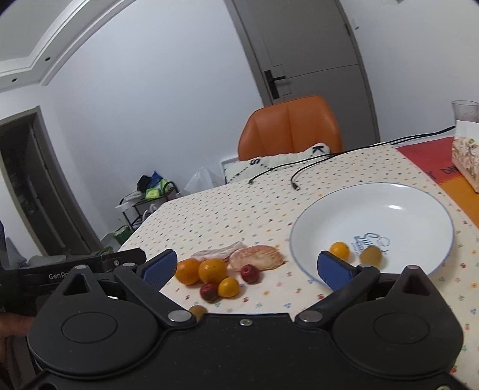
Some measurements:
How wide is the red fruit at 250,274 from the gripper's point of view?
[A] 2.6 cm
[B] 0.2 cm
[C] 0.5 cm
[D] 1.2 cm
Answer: A
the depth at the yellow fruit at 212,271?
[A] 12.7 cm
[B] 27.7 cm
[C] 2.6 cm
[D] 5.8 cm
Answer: B
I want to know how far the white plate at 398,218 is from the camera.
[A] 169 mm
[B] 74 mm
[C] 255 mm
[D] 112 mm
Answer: C
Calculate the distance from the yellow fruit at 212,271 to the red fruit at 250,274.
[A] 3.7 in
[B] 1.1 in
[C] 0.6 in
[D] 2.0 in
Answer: D
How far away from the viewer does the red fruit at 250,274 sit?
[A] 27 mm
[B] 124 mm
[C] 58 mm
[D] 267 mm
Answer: D
